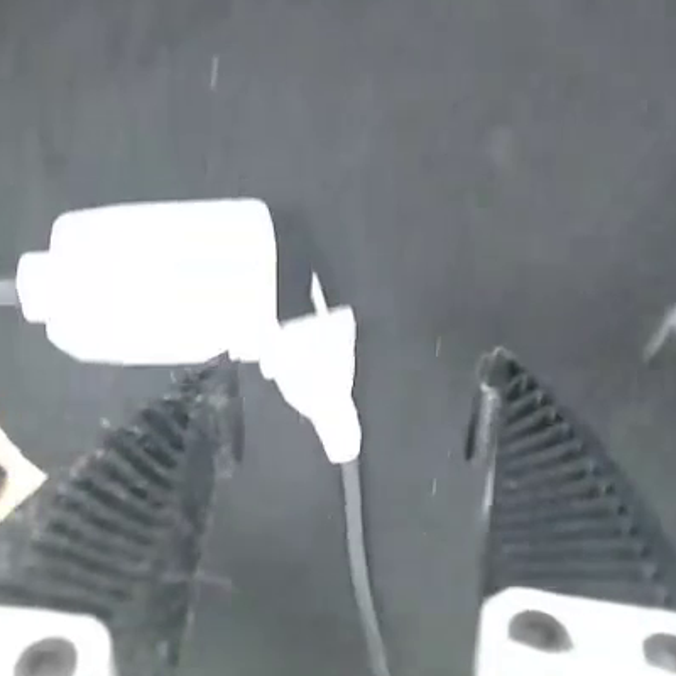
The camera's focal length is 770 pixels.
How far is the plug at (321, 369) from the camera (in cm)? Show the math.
Actual span ≈ 2.5 cm
Edges: (261, 372), (355, 368)
Span in the image = √((355 − 261)² + (372 − 368)²) = 94 px
Distance = focal length × actual span ÷ span in the image = 770 × 2.5 ÷ 94 = 20.5 cm
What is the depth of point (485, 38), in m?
0.17
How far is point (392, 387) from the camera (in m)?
0.20
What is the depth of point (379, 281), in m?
0.19
